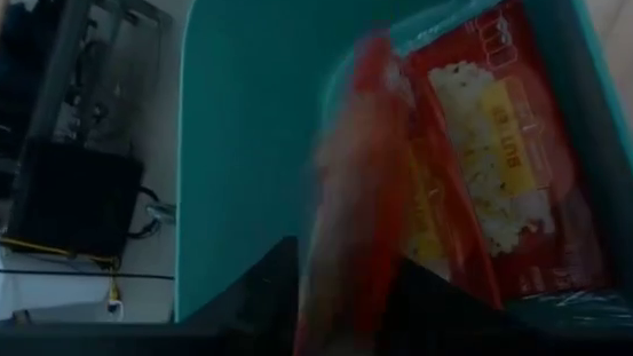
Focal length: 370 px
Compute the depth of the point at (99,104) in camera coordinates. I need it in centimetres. Approx. 249.7 cm.
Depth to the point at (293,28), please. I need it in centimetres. Approx. 25.3 cm.
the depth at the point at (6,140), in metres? Approx. 1.898 m.
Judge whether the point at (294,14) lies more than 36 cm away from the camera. No.
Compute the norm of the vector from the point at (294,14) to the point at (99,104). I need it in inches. Approx. 107.3 in.
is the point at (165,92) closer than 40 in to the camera No.
